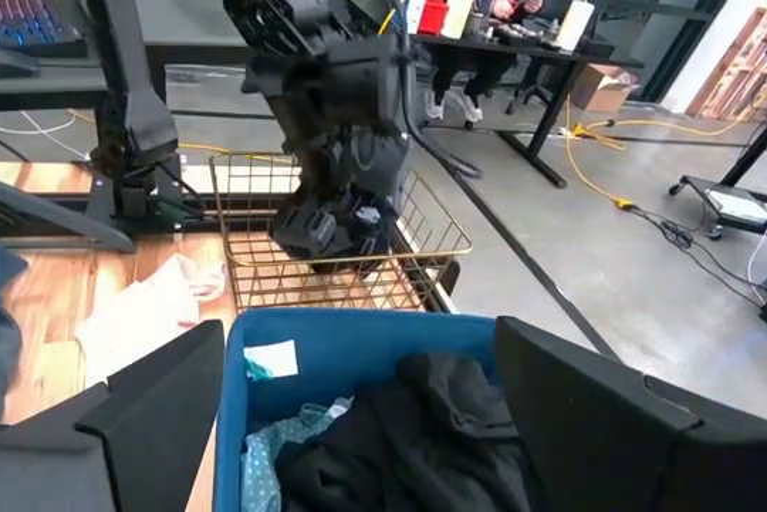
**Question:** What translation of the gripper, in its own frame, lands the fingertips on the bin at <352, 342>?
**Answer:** right by 17 mm, down by 164 mm, forward by 269 mm

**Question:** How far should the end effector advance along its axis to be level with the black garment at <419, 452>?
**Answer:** 169 mm

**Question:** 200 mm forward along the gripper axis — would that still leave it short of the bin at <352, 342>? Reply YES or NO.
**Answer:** YES

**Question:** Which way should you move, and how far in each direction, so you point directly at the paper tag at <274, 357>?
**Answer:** left by 53 mm, down by 171 mm

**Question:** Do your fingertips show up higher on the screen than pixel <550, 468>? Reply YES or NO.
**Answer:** YES

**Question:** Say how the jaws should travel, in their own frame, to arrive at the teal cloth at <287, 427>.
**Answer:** left by 43 mm, down by 237 mm, forward by 241 mm

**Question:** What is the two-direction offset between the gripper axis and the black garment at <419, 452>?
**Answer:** right by 61 mm, down by 198 mm

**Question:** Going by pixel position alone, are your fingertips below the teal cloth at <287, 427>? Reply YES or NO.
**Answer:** NO

